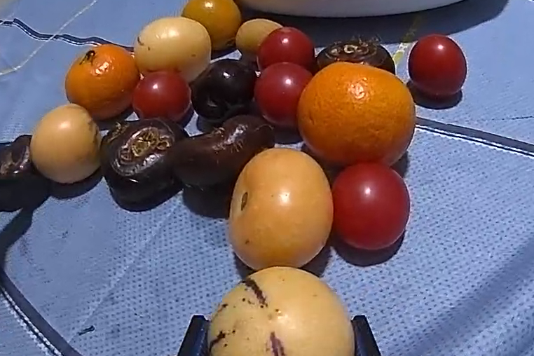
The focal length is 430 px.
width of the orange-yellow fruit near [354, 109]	4.4cm
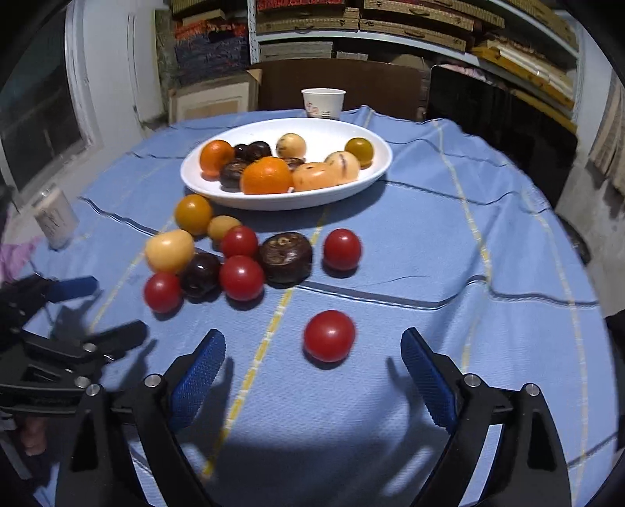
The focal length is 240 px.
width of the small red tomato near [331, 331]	2.7cm
